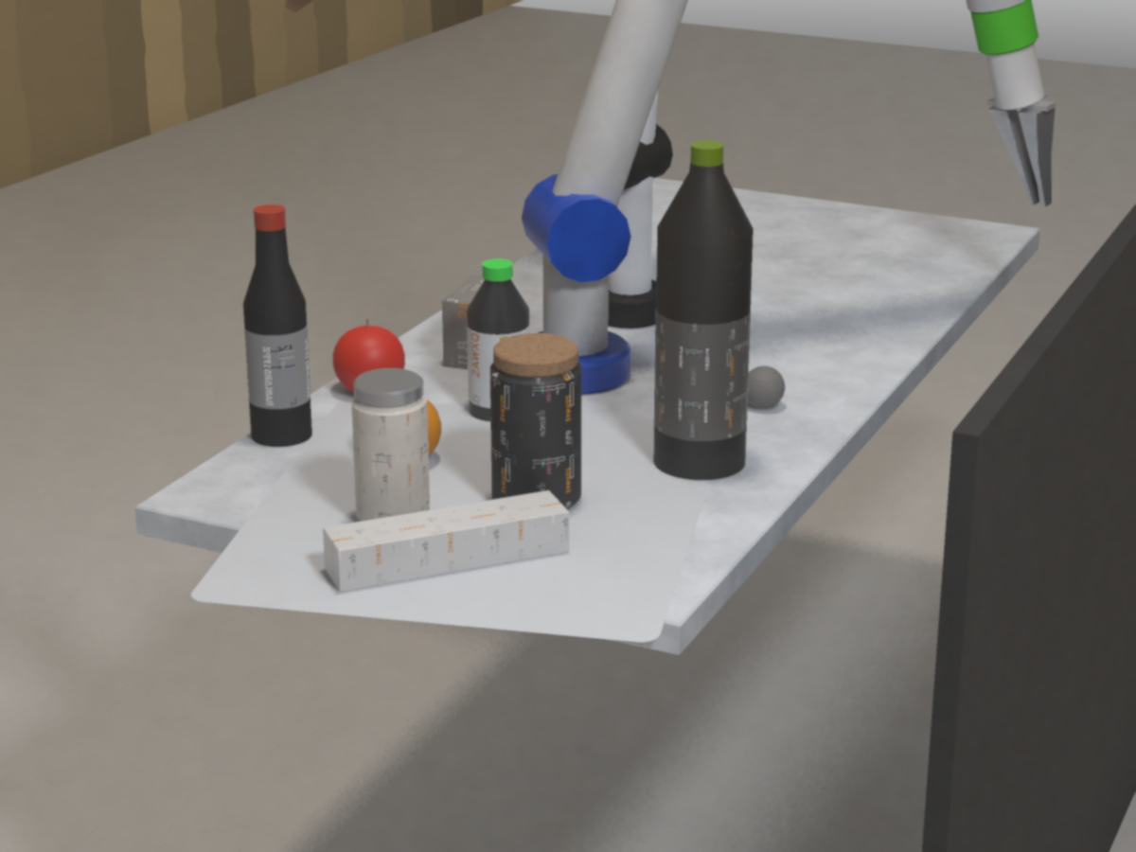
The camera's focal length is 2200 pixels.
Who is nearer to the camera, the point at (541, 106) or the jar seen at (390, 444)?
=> the jar seen at (390, 444)
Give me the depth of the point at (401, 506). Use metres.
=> ~1.94 metres
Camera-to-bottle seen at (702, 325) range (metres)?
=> ~2.00 metres
